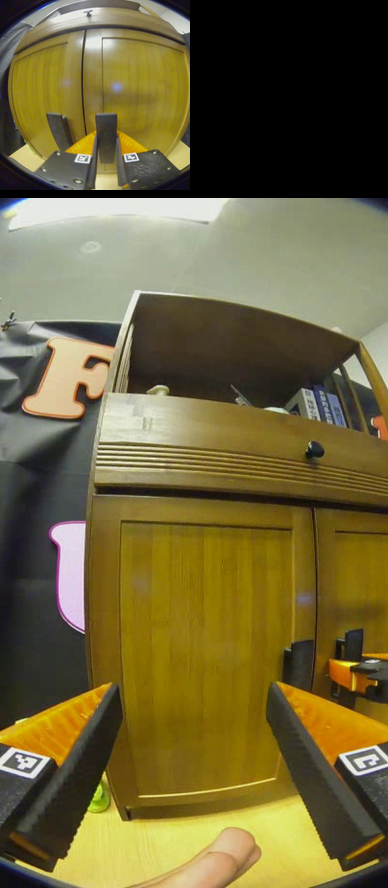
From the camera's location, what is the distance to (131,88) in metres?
0.13

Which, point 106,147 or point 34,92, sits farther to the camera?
point 34,92

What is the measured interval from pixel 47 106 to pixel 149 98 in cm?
20.4

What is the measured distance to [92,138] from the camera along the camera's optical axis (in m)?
0.11

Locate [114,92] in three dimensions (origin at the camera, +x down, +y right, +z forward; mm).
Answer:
(-5, 31, 134)

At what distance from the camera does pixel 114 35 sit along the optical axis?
12.2cm

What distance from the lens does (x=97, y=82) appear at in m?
0.13

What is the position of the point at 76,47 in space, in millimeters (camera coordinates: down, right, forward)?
(-96, -35, 126)

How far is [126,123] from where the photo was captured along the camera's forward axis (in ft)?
0.45

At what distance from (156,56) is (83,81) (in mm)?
151

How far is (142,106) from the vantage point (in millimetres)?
131

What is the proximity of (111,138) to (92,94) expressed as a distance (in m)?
0.08

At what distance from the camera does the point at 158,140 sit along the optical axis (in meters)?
0.13

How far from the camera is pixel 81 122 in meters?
0.14

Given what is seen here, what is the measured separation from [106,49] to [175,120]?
0.775 feet

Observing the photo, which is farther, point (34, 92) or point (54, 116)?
point (34, 92)

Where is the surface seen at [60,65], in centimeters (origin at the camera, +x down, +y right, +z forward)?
(-6.6, -6.9, 14.8)

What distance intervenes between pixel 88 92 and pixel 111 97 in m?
0.04

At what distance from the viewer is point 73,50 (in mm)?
127

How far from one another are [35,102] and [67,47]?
15.0cm

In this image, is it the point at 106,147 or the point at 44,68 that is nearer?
the point at 106,147
